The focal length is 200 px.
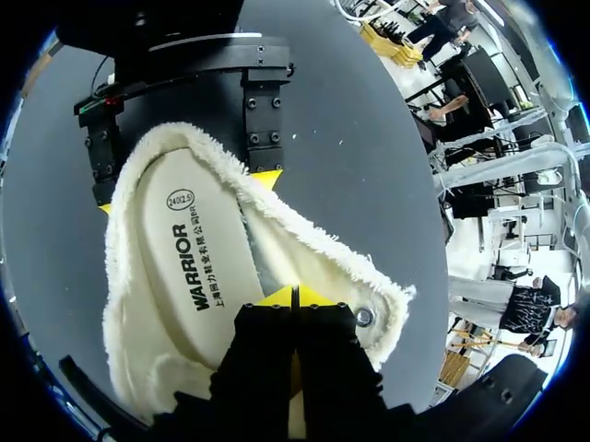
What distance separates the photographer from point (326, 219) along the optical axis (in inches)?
6.00

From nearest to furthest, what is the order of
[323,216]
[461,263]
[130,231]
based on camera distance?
[130,231], [323,216], [461,263]

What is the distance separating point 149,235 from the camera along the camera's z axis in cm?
8.3

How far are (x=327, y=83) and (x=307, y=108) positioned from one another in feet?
0.158

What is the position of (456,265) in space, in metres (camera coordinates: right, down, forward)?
(1.859, 0.580, 1.643)

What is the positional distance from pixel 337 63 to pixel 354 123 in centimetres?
9.1

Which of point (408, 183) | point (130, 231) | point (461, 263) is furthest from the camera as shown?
point (461, 263)

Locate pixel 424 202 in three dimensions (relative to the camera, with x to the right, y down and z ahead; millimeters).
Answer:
(158, -17, 203)

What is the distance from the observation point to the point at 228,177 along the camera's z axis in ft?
0.301

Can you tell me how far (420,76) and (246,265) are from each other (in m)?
3.007

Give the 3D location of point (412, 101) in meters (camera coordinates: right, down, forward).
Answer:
(1.161, -1.149, 1.452)

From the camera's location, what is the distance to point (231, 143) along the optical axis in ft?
0.429

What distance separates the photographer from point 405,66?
152.4 centimetres

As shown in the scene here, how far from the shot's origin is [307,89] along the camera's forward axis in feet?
0.514

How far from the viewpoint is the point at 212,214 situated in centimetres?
9.6

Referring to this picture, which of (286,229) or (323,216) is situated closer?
(286,229)

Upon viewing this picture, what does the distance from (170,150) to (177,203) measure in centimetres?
3.1

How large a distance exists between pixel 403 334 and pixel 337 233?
0.169 m

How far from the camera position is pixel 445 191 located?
2.886 feet

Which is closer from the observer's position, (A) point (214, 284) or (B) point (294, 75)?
(A) point (214, 284)

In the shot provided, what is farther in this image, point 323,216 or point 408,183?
point 408,183

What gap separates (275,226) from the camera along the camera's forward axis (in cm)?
9.9

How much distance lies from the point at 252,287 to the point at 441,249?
0.833 ft
